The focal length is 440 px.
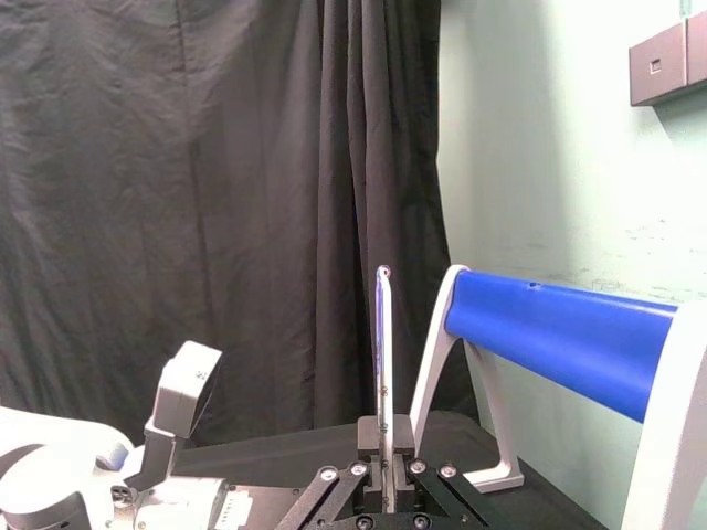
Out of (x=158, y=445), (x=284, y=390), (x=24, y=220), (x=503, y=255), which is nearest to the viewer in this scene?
(x=158, y=445)

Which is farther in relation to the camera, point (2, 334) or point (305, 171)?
point (2, 334)

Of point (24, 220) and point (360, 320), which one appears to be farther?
point (24, 220)

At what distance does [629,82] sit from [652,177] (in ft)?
0.53

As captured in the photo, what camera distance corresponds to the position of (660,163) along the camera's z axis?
646mm

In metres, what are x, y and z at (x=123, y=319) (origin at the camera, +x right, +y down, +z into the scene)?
(-0.682, 0.139, 1.257)

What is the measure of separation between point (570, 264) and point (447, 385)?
425 millimetres

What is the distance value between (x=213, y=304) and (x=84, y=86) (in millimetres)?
718

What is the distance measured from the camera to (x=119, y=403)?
127.6cm

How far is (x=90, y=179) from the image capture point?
1235 mm

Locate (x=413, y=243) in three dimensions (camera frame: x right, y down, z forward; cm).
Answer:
(12.5, -6.4, 97.7)

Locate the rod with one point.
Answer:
[383,353]

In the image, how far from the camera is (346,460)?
1.998 ft

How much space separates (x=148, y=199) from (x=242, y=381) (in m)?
0.58

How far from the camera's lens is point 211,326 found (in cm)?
122.3

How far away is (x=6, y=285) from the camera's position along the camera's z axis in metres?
1.28

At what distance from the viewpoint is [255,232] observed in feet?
3.88

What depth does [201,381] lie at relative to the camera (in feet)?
0.81
